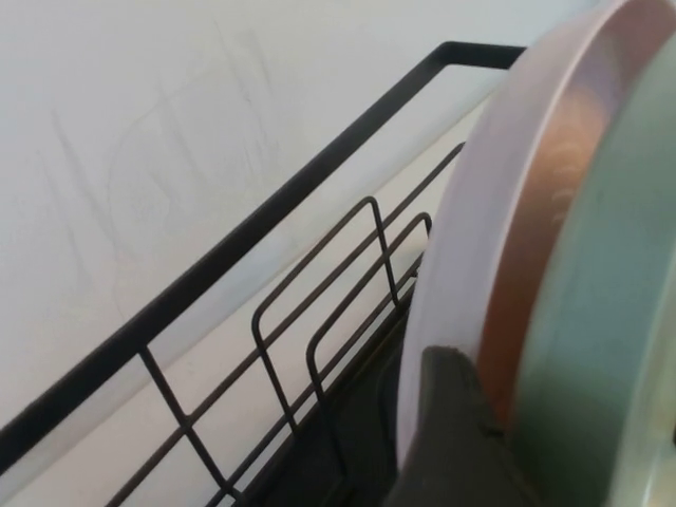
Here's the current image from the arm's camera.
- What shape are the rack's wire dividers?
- Narrow loops with rounded corners
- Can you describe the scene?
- A black wire rack stands against a pale, scuffed surface. On the right, a pinkish dish and a greenish one stand on edge close to the camera. A blurry dark shape sits at the bottom in front of them.
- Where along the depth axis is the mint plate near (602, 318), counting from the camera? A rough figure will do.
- Depth: 9 cm.
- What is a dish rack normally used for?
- It holds washed dishes while they drain and dry.
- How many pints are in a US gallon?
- There are 8 pints in a US gallon.
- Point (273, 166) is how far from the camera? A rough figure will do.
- Roughly 41 cm from the viewpoint.
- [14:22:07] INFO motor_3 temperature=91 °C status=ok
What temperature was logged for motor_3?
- The log gives motor_3's temperature as 91 °C.
